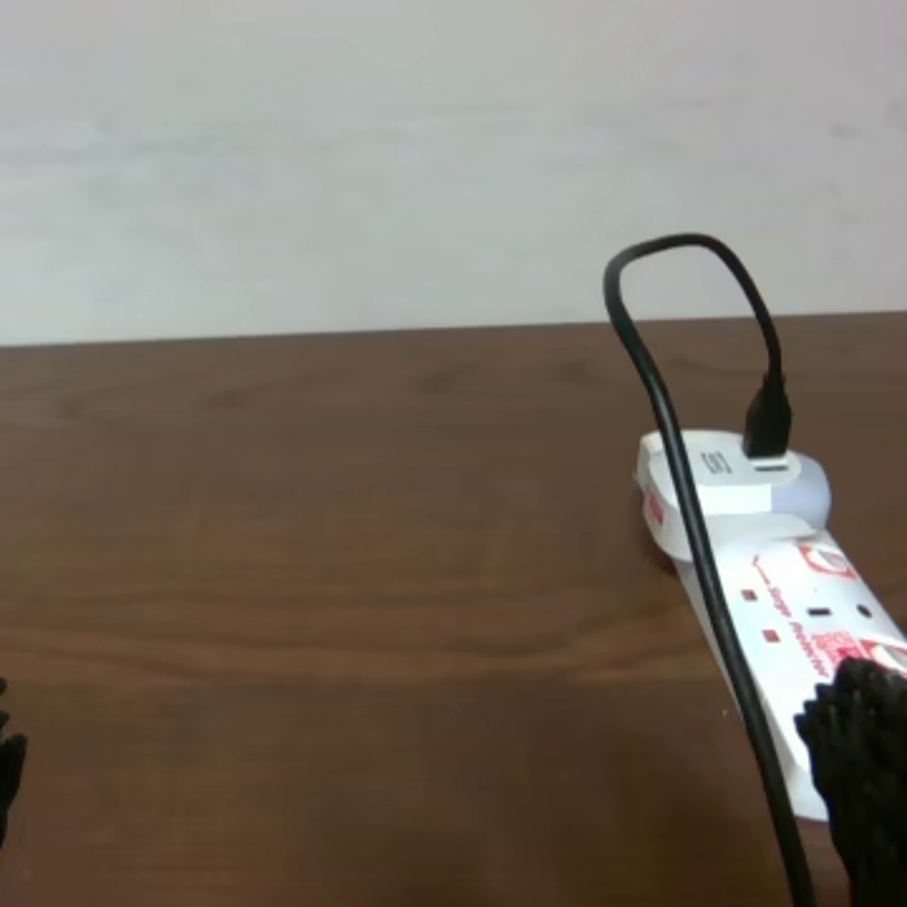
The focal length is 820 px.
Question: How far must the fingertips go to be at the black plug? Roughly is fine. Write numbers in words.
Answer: twenty-eight centimetres

